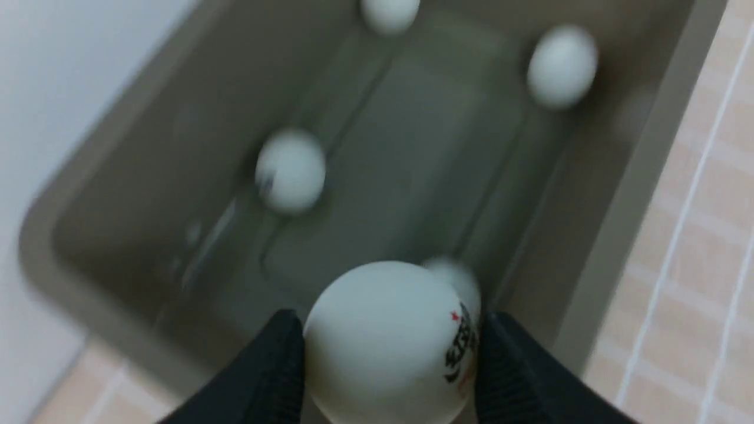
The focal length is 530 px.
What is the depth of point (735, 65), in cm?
35.4
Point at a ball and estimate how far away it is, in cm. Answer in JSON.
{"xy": [291, 168], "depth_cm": 29.1}
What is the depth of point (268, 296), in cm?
29.8
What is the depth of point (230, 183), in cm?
31.9
